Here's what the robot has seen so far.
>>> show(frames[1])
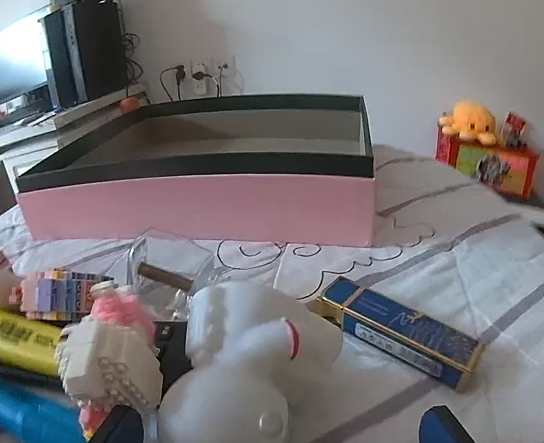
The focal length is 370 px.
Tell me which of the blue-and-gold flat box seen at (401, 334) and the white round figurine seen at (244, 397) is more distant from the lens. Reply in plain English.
Between the blue-and-gold flat box seen at (401, 334) and the white round figurine seen at (244, 397), the more distant from the lens is the blue-and-gold flat box.
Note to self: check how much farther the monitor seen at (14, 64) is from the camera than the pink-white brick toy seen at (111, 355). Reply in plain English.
With the pink-white brick toy seen at (111, 355) set to zero depth, the monitor seen at (14, 64) sits at 1139 mm.
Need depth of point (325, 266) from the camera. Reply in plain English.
Looking through the camera, point (325, 266) is about 211 mm away.
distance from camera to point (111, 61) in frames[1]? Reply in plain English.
Point (111, 61) in frames[1] lies at roughly 1187 mm from the camera.
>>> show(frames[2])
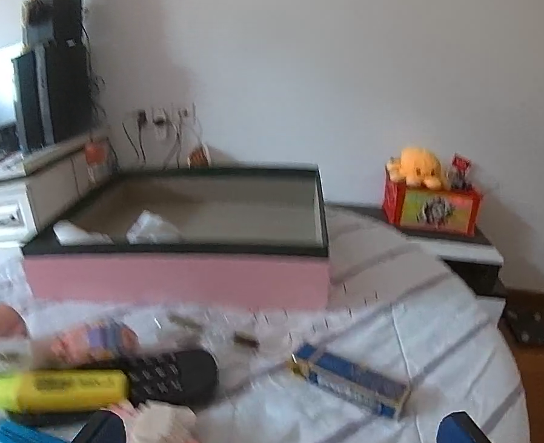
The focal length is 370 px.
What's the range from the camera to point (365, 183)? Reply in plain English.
The z-distance from the camera to point (365, 183) is 1394 mm.
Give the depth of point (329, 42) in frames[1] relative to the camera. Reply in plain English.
Point (329, 42) in frames[1] sits 1174 mm from the camera.
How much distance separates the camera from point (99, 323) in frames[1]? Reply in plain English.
Point (99, 323) in frames[1] lies at roughly 107 mm from the camera.
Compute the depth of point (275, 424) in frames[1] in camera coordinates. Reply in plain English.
The distance between the lens and point (275, 424) in frames[1] is 94 mm.
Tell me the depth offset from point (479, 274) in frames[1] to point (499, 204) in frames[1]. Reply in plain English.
The offset in depth of point (499, 204) in frames[1] relative to point (479, 274) in frames[1] is 84 mm.
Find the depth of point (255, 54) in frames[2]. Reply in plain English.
From where the picture was taken, point (255, 54) in frames[2] is about 1260 mm away.
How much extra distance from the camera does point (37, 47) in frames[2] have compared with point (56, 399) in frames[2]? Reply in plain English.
The additional distance from the camera to point (37, 47) in frames[2], beyond point (56, 399) in frames[2], is 795 mm.
